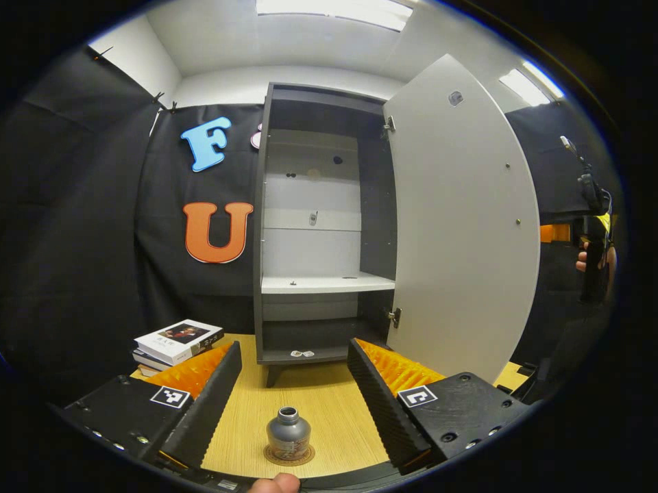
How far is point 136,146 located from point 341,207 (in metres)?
0.98

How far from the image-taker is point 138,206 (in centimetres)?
67.6

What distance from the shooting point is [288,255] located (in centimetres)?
73.1

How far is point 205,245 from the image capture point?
793 millimetres

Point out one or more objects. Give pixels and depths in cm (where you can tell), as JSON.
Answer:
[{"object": "cabinet", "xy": [324, 226], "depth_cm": 75.5}, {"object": "coaster", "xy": [290, 462]}]

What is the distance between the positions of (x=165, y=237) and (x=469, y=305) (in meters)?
1.03

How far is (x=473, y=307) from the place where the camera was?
31.5 cm

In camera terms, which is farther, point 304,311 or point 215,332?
point 304,311

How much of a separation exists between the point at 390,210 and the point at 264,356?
0.57m

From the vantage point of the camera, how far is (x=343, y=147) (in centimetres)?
76.4

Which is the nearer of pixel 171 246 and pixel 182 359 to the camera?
pixel 182 359

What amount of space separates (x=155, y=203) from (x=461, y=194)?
3.481ft

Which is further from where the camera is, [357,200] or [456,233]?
[357,200]

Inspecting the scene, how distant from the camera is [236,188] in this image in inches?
33.59

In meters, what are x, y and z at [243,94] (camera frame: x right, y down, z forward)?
(-0.449, -1.004, 0.901)

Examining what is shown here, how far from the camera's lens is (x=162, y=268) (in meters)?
0.73

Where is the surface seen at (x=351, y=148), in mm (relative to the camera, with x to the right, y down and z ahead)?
(100, -428, 773)

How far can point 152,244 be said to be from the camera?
0.71m
